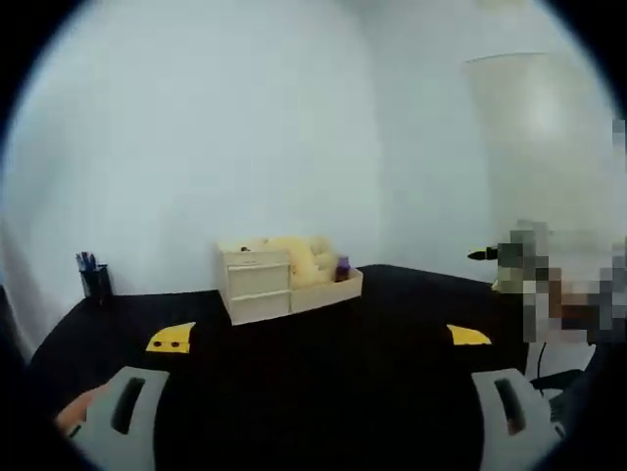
Depth of the surface at [270, 285] from the viewer in centimeters? Return JSON.
=> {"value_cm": 39.5}
Is the surface at [404, 335] or the surface at [220, 111] the nearer one? Return JSON.
=> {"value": "surface at [404, 335]"}
Judging by depth only, is the surface at [490, 185] nearer to the viewer than the surface at [377, 365]? Return JSON.
=> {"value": false}
Quick one: the surface at [349, 270] or the surface at [399, 175], which is farther out from the camera? Return JSON.
=> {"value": "surface at [399, 175]"}
What's the spatial distance between the surface at [220, 111] and the surface at [270, 285] in centimeters? Return JSON.
=> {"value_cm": 52.7}
How much is the distance from the surface at [399, 175] to the surface at [490, 185] in centimeters? Return JSON.
=> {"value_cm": 41.4}
Please determine how far apart the surface at [349, 270] and the surface at [377, 365] are. I need it in centimeters. Return JSON.
=> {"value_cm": 31.5}
